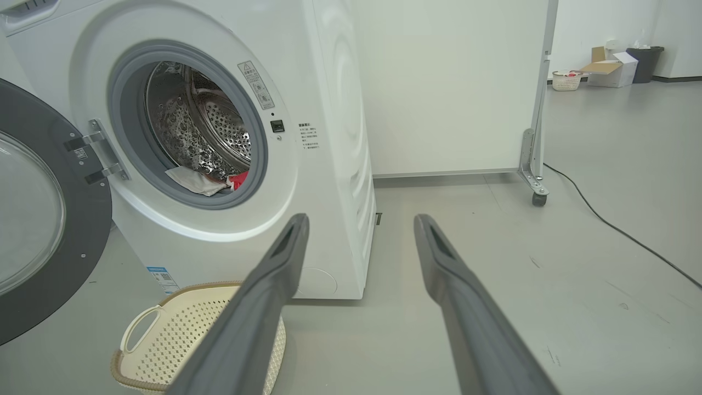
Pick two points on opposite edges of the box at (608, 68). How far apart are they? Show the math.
Real size ~ 37.8 cm
Endpoints: (589, 64), (633, 75)
Apparent size = sqrt((633 - 589)**2 + (75 - 64)**2) = 45 px
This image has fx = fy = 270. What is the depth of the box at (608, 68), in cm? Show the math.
Depth = focal length * real size / apparent size = 270 * 37.8 / 45 = 226.8 cm
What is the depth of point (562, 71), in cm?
234.7
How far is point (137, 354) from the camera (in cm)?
48.7
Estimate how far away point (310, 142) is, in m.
0.445
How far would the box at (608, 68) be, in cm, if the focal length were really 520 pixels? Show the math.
Depth = focal length * real size / apparent size = 520 * 37.8 / 45 = 436.8 cm
